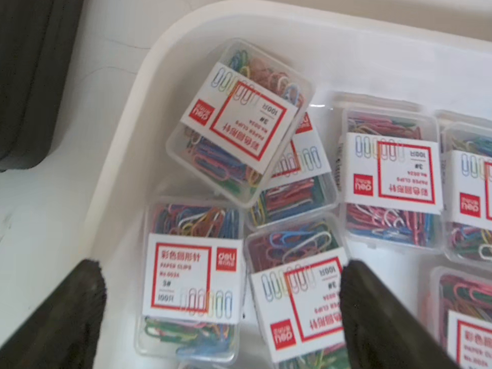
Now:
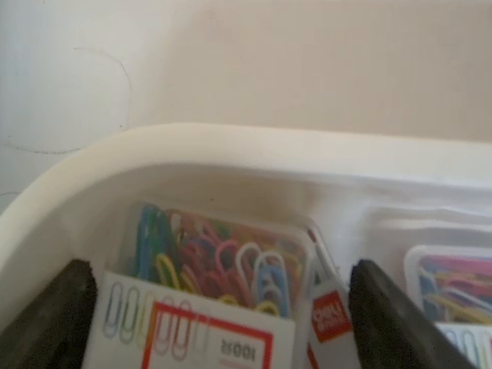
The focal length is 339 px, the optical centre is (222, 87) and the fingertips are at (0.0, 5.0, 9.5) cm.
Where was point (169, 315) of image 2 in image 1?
[243, 87]
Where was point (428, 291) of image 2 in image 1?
[351, 127]
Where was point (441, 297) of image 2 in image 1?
[357, 129]
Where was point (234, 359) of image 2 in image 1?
[267, 112]
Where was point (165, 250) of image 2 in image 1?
[247, 65]
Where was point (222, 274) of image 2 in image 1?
[268, 80]
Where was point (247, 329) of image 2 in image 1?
[276, 103]
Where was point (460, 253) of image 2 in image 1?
[371, 116]
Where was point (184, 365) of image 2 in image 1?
[244, 107]
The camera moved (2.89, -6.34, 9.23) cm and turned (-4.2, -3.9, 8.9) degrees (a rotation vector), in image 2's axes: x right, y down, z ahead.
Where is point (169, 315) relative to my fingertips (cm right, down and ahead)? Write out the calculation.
In image 1: (243, 87)
Lens distortion: small
Corrected for the turn = (243, 87) rotated by (4.2, 3.9, -8.9) degrees = (264, 57)
Disparity in y = 57 − 315 = -258 px
Pixels from centre = 57 − 87 = -30 px
Depth = (focal length × move down − pixels from centre × move ahead) ÷ disparity = (339 × (-6.34) − (-30) × 9.23) ÷ (-258) = (-2149.26 − (-276.9)) ÷ (-258) = -1872.36 ÷ (-258) = 7.3 cm
Right of the camera ≈ -1.1 cm
Down from the camera ≈ 4.6 cm
Offset = (right, down, depth) − fingertips = (-1.1, 4.6, 7.3) − (0.0, 5.0, 9.5) = (-1.1, -0.4, -2.2) cm
Between the fingers? maybe
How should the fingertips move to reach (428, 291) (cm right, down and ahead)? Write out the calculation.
In image 1: (351, 127)
Lens distortion: small
Corrected for the turn = (351, 127) rotated by (4.2, 3.9, -8.9) degrees = (380, 80)
Disparity in y = 80 − 291 = -211 px
Pixels from centre = 80 − 87 = -7 px
Depth = (focal length × move down − pixels from centre × move ahead) ÷ disparity = (339 × (-6.34) − (-7) × 9.23) ÷ (-211) = (-2149.26 − (-64.61)) ÷ (-211) = -2084.65 ÷ (-211) = 9.9 cm
Right of the camera ≈ 6.0 cm
Down from the camera ≈ 5.6 cm
Offset = (right, down, depth) − fingertips = (6.0, 5.6, 9.9) − (0.0, 5.0, 9.5) = (6.0, 0.6, 0.4) cm
Between the fingers? no
